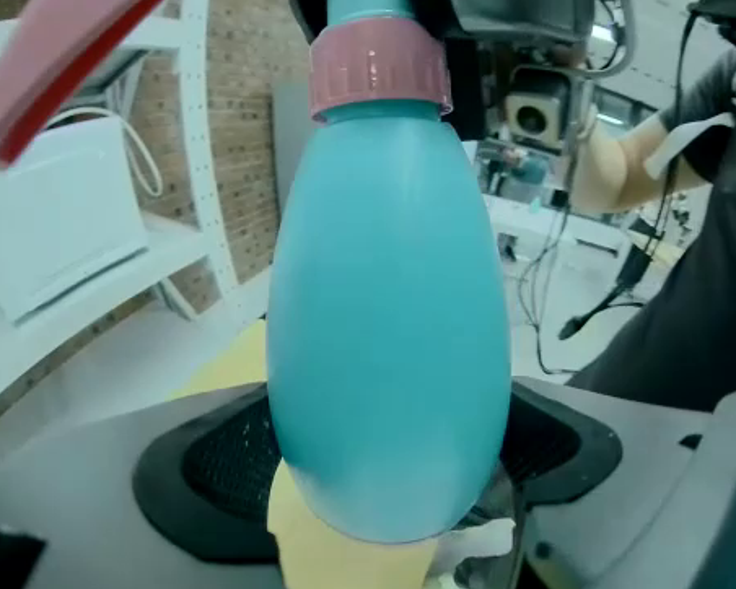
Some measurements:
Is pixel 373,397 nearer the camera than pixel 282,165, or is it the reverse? pixel 373,397
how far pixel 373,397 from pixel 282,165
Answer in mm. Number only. 1552
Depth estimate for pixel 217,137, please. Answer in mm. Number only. 984
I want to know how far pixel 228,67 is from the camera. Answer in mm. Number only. 832
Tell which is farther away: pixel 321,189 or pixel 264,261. pixel 264,261
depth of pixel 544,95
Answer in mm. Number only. 78
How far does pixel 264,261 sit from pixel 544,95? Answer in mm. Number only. 1754
